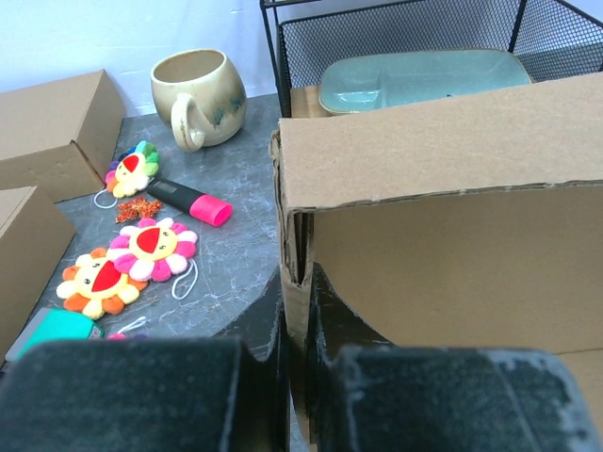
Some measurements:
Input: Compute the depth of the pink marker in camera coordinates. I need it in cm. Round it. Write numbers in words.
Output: thirty-five centimetres
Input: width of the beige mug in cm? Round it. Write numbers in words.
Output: ten centimetres
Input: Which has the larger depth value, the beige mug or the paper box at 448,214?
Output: the beige mug
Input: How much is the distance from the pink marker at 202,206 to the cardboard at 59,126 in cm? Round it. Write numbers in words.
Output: twenty centimetres
